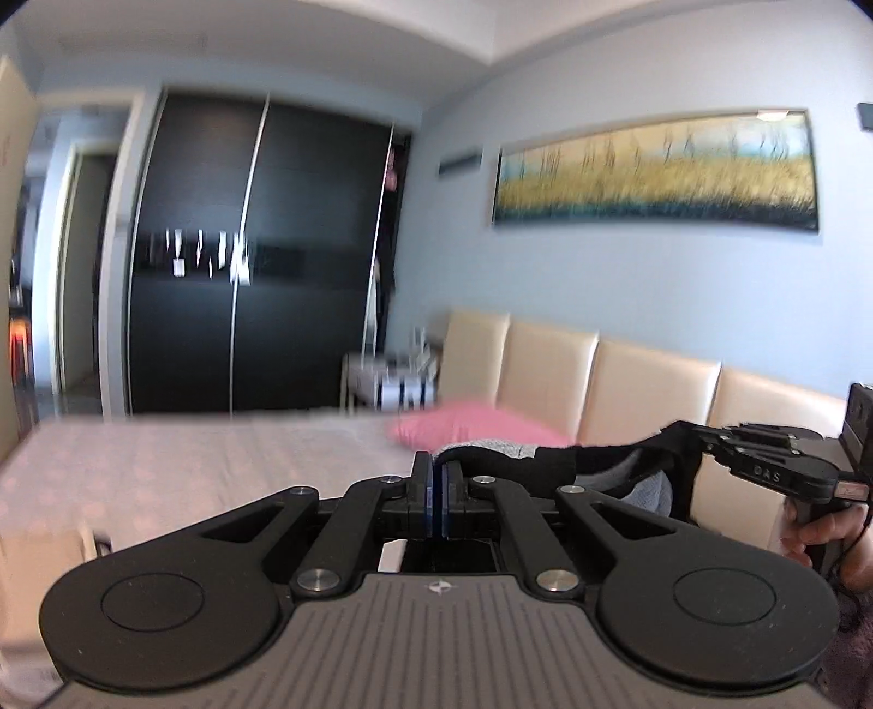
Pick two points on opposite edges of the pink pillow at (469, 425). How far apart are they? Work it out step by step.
True size ≈ 56.0 cm
Endpoints: (388, 429), (539, 423)
Size in the image = √((539 − 388)² + (429 − 423)²) = 151 px
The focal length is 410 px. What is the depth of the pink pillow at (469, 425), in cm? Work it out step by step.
Depth = focal length × true size ÷ size in the image = 410 × 56.0 ÷ 151 = 152.1 cm
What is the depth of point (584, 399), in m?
1.366
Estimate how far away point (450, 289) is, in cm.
219.7
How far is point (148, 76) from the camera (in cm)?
143.8
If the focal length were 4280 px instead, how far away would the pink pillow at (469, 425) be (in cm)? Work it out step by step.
Depth = focal length × true size ÷ size in the image = 4280 × 56.0 ÷ 151 = 1587.3 cm
